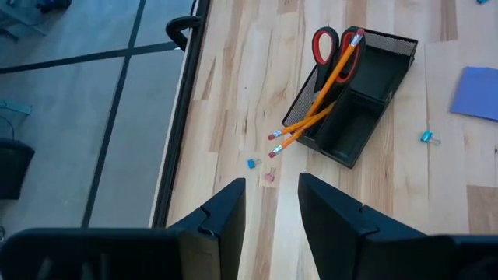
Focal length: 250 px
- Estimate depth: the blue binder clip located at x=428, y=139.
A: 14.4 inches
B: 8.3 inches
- A
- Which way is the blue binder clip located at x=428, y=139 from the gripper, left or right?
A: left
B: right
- B
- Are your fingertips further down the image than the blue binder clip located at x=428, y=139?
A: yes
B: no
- A
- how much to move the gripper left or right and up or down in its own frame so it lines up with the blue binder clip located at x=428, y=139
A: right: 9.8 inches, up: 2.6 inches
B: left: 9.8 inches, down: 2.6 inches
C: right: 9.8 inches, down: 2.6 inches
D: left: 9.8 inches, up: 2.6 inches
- C
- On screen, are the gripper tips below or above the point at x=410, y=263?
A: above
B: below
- A
